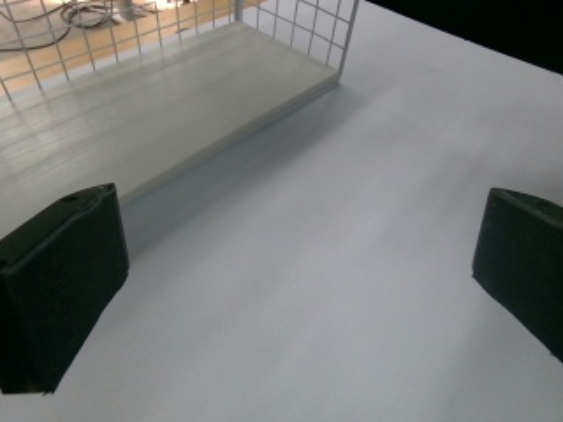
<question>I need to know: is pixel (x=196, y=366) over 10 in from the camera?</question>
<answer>No</answer>
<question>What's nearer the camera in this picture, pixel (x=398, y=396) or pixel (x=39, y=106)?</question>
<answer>Pixel (x=398, y=396)</answer>
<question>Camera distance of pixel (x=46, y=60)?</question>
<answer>14.5 in</answer>
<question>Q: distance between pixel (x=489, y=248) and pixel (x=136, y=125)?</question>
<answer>11.1 in</answer>
